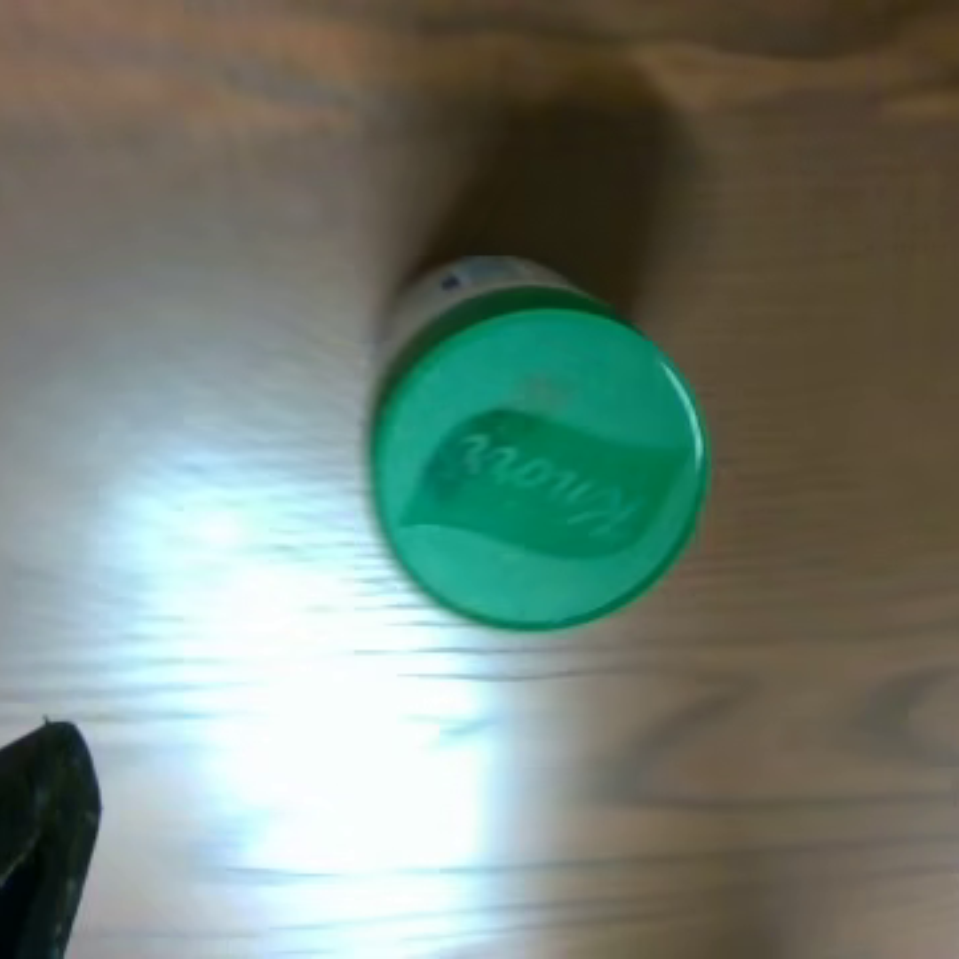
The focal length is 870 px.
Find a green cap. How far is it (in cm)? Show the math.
Location: (539, 440)
Edges: (374, 458), (707, 458)
Size in the image = 707 - 374 = 333 px
Actual size ≈ 6.3 cm
Distance from the camera = focal length · actual size / size in the image = 870 · 6.3 / 333 = 16.5 cm
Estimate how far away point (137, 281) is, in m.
0.219
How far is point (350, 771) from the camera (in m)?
0.279
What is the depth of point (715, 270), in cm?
24.1
